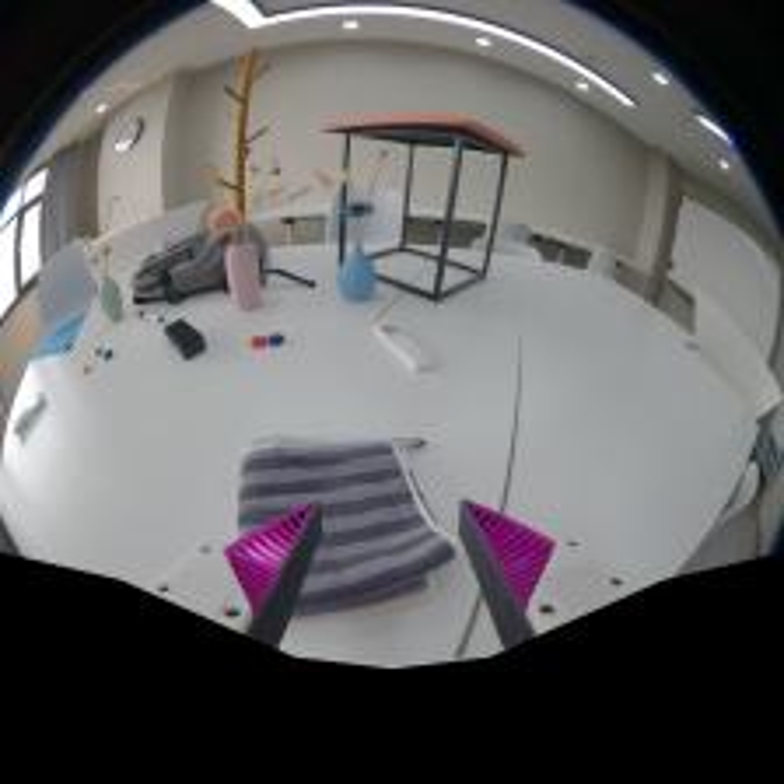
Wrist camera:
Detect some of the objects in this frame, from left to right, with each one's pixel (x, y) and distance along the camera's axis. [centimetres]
gray backpack: [194, 264]; 62.9 cm
pink vase: [243, 260]; 55.1 cm
blue vase: [358, 274]; 63.3 cm
striped cloth: [379, 537]; 26.4 cm
white remote control: [400, 341]; 53.1 cm

